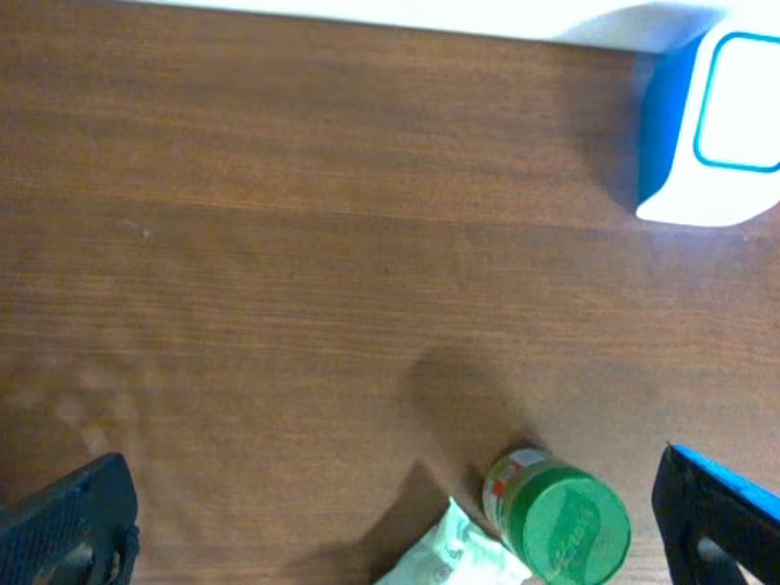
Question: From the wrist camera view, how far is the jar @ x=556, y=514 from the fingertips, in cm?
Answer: 25.0 centimetres

